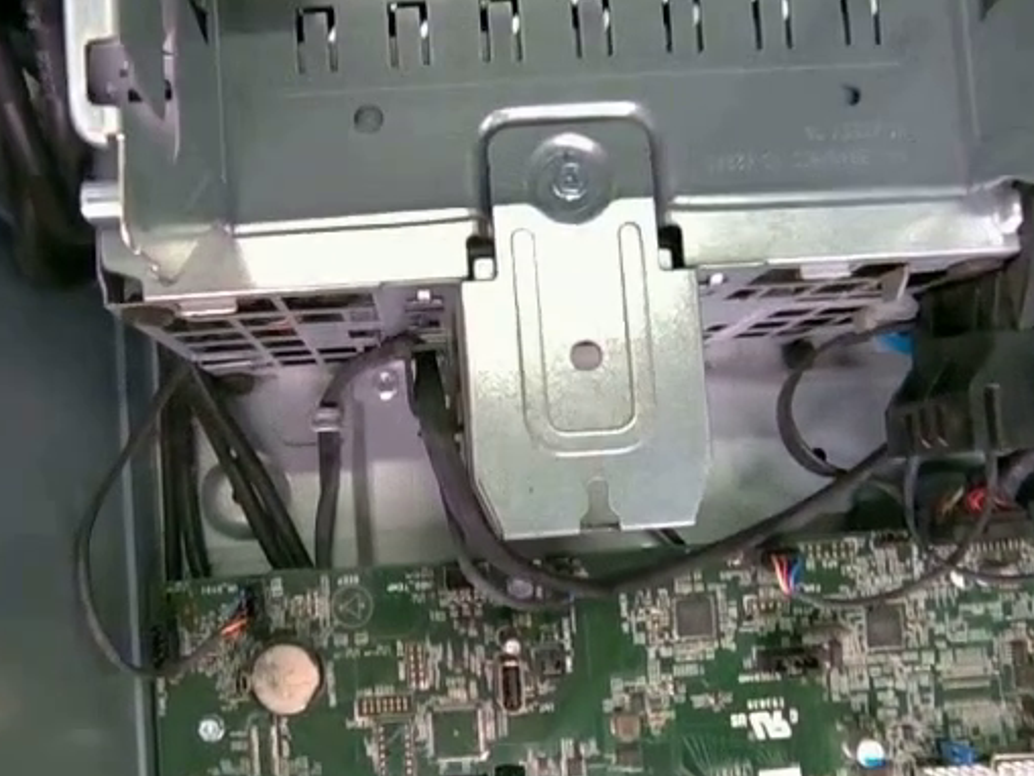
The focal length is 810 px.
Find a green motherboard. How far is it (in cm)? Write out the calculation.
Pixel: (711, 707)
Opposite edges: (160, 728), (937, 761)
Size in pixels = √((937 − 160)² + (761 − 728)²) = 778 px
Physical size ≈ 23.4 cm
Distance = focal length × physical size ÷ size in pixels = 810 × 23.4 ÷ 778 = 24.4 cm
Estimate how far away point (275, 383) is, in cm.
26.0
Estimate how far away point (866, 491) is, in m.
0.258
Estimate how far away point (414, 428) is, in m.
0.258
